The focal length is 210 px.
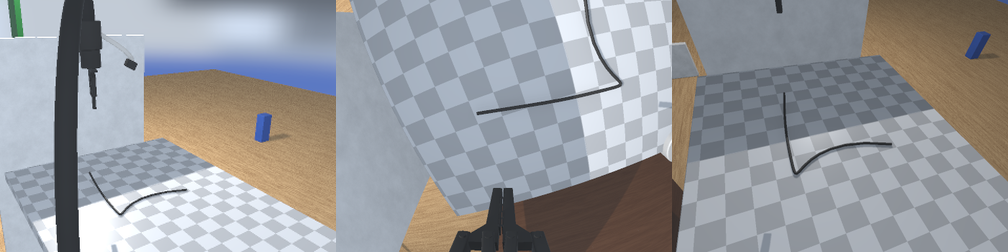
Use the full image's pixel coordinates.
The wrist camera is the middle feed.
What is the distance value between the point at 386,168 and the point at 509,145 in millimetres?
368

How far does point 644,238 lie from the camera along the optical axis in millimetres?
455

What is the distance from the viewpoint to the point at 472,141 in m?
0.397

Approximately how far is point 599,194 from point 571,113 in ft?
1.541

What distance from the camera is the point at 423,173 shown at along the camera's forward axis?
703 mm

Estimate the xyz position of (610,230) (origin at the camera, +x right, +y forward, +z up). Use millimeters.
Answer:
(332, 533, -321)

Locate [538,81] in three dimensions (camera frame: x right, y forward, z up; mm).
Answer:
(59, 352, 76)

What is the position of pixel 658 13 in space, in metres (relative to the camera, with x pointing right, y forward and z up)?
(0.296, 0.290, 0.226)

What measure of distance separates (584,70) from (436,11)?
27.0 centimetres

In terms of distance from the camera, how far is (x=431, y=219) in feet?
4.499

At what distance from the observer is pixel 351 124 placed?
1.409 feet

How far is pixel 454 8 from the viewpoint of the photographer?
0.986 feet

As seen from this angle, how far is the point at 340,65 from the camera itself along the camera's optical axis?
42.5 cm

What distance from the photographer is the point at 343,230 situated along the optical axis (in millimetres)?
300

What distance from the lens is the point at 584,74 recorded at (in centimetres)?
34.6
